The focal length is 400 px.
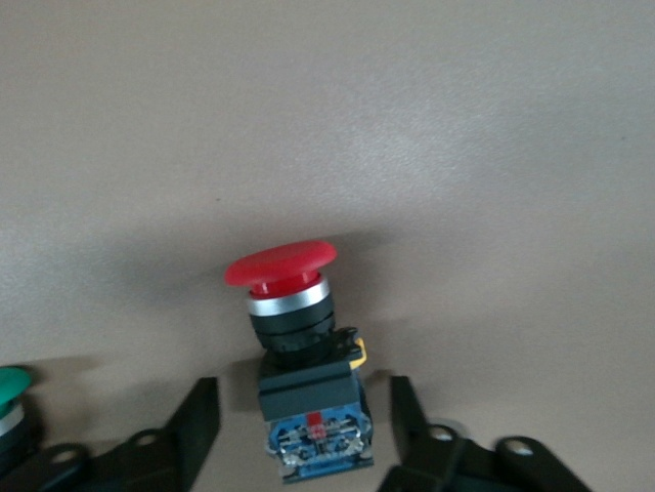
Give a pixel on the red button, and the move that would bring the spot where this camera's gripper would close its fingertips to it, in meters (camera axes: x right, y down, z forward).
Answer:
(299, 354), offset (0.000, -0.022, -0.023)

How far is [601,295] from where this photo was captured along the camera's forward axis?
0.16 meters

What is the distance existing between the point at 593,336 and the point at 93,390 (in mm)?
206

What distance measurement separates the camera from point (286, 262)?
138 millimetres

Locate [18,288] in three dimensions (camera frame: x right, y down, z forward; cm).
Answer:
(-12.4, 1.6, 15.7)

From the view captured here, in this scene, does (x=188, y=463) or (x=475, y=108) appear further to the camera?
(x=475, y=108)

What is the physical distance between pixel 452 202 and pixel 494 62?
0.06 metres

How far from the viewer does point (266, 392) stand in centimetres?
13.9

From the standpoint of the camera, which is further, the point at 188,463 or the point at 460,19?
the point at 460,19

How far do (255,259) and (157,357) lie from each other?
0.06 metres

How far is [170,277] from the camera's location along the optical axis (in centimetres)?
15.7

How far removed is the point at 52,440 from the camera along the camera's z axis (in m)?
0.16

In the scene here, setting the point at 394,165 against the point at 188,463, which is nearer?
the point at 188,463

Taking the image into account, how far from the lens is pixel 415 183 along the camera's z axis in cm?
15.4

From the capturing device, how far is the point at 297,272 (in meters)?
0.14

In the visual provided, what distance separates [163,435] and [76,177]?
4.06 inches

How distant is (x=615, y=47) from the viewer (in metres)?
0.15

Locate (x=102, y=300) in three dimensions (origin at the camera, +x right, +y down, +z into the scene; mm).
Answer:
(-91, 21, 158)
